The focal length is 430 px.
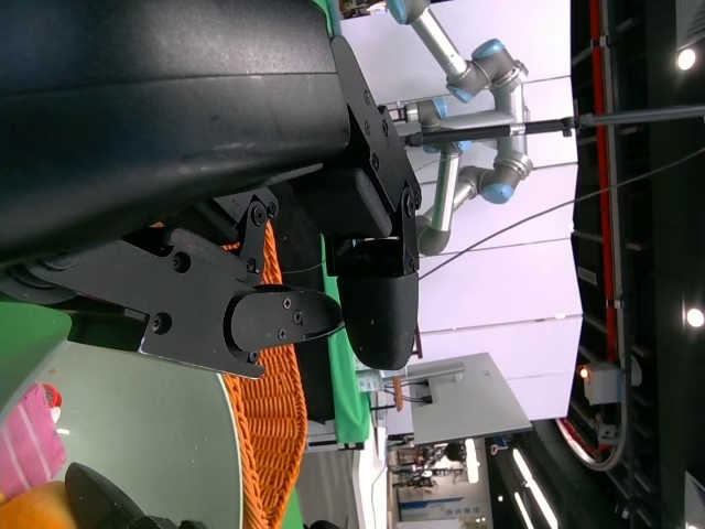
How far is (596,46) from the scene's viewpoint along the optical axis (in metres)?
4.33

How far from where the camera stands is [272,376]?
0.49m

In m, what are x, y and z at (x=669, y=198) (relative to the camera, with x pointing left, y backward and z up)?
(-2.610, -3.591, 0.562)

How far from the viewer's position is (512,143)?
177.2cm

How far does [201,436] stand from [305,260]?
0.67 metres

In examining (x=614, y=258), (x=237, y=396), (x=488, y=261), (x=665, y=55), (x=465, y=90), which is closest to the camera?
(x=237, y=396)

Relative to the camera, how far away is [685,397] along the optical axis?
353.9 cm

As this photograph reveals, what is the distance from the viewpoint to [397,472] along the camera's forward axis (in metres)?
5.25

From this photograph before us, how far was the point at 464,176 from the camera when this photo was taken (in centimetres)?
184.2

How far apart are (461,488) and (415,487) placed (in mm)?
564

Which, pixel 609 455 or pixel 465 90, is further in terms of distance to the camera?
pixel 609 455

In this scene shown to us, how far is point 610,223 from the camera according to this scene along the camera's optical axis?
4150mm

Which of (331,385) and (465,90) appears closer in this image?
(331,385)

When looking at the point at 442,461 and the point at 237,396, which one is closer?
the point at 237,396

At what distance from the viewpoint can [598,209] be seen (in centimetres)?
448.0

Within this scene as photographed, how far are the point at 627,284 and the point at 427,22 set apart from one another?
3.73 metres

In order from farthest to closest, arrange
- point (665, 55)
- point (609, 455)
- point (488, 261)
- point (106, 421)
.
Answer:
point (609, 455)
point (665, 55)
point (488, 261)
point (106, 421)

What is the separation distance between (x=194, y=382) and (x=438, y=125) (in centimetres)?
141.9

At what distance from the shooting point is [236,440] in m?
0.29

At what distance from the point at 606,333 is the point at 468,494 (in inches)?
102.40

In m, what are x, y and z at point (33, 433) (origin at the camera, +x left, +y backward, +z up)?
(0.151, -0.197, -0.078)

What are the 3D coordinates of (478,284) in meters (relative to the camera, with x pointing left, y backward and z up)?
(-0.601, -2.187, -0.098)

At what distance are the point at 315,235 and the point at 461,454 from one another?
16.457 ft
